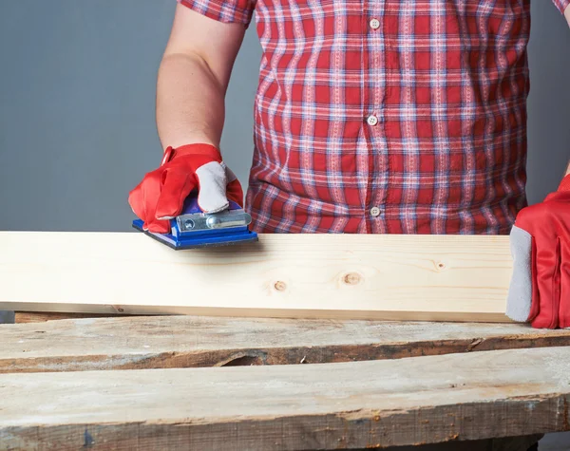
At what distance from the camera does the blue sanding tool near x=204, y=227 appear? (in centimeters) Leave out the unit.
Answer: 140.0
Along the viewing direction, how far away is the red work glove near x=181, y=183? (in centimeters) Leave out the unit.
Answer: 141.5
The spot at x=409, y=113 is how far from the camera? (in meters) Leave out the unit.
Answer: 1.597
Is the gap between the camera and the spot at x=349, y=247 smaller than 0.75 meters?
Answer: No.
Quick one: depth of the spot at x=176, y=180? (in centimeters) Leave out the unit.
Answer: 141.3
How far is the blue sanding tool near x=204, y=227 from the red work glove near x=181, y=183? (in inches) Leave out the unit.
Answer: 2.5
